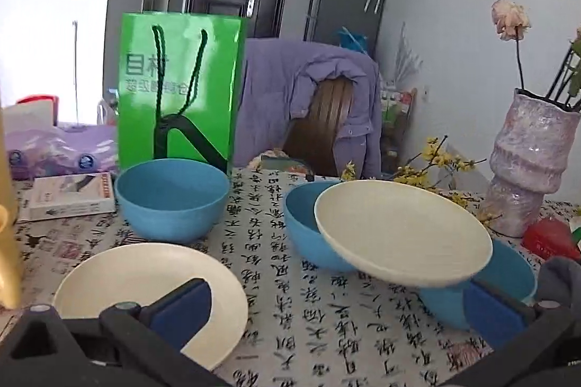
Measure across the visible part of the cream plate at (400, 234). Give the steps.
Physical span ≈ 18.3 cm
Edges: (315, 211), (490, 258)
Apparent span = √((490 - 315)² + (258 - 211)²) = 181 px
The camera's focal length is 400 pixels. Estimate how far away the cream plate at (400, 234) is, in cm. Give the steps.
Distance = focal length · physical span / apparent span = 400 · 18.3 / 181 = 40.4 cm
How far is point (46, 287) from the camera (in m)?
0.33
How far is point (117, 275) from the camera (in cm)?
36.2
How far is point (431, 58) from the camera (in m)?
1.91
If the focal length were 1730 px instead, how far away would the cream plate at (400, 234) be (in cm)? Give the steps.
Distance = focal length · physical span / apparent span = 1730 · 18.3 / 181 = 174.9 cm
